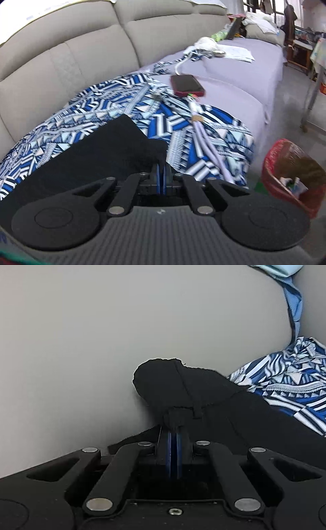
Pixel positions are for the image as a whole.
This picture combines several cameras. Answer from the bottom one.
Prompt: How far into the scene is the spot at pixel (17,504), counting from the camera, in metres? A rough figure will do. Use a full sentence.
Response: The z-distance from the camera to the spot at pixel (17,504) is 0.06 metres.

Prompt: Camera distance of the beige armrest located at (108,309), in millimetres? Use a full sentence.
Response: The depth of the beige armrest located at (108,309) is 251 millimetres.

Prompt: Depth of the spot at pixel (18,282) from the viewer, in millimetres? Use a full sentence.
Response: The spot at pixel (18,282) has a depth from the camera of 218 millimetres.

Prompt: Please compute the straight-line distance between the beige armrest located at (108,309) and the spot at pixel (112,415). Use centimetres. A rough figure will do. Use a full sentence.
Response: A straight line from the beige armrest located at (108,309) to the spot at pixel (112,415) would be 11 centimetres long.

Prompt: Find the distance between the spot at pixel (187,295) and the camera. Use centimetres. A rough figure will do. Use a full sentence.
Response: From the lens, the spot at pixel (187,295) is about 30 centimetres away.

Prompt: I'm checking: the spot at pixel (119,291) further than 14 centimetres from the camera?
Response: Yes

